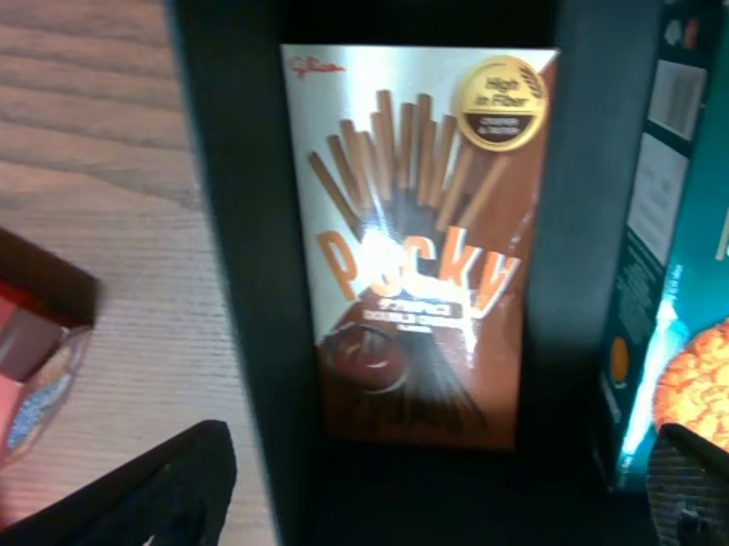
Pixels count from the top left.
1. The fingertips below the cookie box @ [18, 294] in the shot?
yes
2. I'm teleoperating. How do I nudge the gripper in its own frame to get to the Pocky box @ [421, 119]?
0.4 cm to the left, 5.0 cm up, 7.4 cm forward
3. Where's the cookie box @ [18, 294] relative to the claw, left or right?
left
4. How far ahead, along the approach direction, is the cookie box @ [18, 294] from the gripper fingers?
approximately 10.3 cm
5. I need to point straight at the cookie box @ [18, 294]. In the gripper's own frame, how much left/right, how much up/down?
17.0 cm to the left, 2.3 cm down
